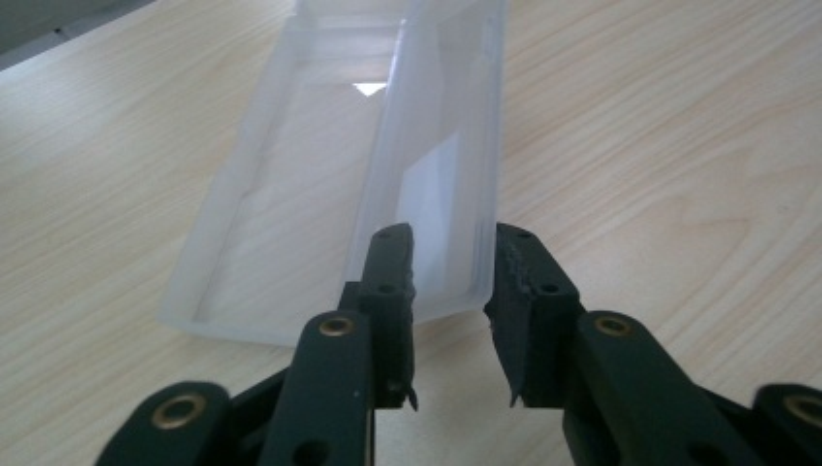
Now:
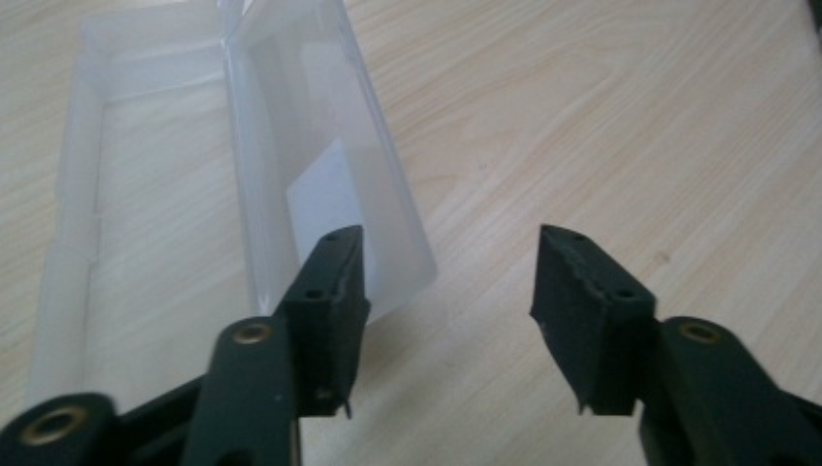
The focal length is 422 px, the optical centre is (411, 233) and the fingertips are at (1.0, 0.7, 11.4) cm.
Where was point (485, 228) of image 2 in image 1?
[802, 288]
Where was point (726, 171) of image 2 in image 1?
out of view
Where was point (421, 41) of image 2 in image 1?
[672, 56]
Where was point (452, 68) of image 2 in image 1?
[718, 88]
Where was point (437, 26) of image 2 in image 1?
[689, 38]
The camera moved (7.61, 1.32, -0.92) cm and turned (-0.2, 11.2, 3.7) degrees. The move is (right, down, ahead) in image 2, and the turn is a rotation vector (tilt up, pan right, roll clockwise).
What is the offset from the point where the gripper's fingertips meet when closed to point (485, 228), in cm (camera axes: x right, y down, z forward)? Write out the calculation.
In image 1: (802, 288)
Lens distortion: small
Corrected for the turn = (802, 288) rotated by (0.2, -11.2, -3.7) degrees = (673, 260)
Parallax in x = 673 - 485 = 188 px
Pixels from centre = 673 - 411 = 262 px
Depth = (focal length · move right - pixels from centre · move ahead) / parallax = (422 · 7.61 - 262 · (-0.92)) / 188 = (3211.42 - (-241.04)) / 188 = 3452.46 / 188 = 18.4 cm
Right of the camera = (x - centre x) · depth / focal length = (485 - 411) · 18.4 / 422 = 3.2 cm
Down from the camera = (y - centre y) · depth / focal length = (228 - 233) · 18.4 / 422 = -0.2 cm
From the fingertips = (right, down, depth) - fingertips = (3.2, -0.2, 18.4) - (1.0, 0.7, 11.4) = (2.2, -0.9, 7.0) cm
If I closed now, would that point be between the fingertips? no
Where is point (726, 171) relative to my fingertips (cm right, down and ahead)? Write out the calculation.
In image 1: out of view, so can't triangulate
Depth ≈ 19.6 cm
Right of the camera ≈ 14.8 cm
Down from the camera ≈ -2.9 cm
From the fingertips = (right, down, depth) - fingertips = (14.8, -2.9, 19.6) - (1.0, 0.7, 11.4) = (13.8, -3.6, 8.2) cm
If I closed now, would that point be between the fingertips? no
